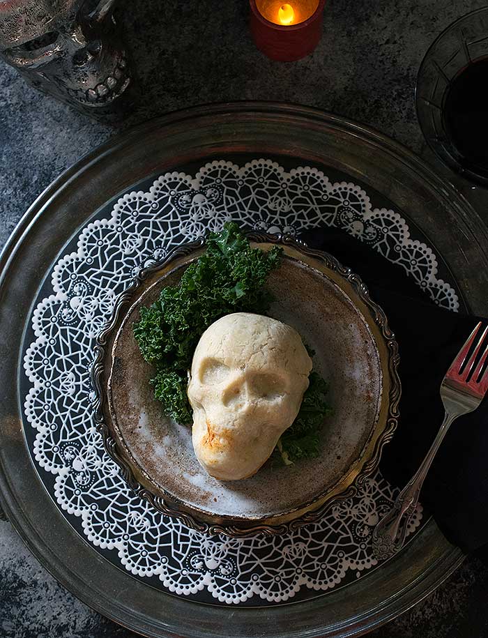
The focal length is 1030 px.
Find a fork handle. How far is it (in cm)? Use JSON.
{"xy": [406, 503], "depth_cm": 73.2}
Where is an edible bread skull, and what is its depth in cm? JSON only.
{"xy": [245, 392], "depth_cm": 67.4}
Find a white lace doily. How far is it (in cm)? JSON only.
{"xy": [73, 393], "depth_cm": 76.3}
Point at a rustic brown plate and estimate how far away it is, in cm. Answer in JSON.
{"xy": [272, 487], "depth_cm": 71.3}
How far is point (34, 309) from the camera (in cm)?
77.3
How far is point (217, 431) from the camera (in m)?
0.672
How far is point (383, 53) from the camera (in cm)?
80.3
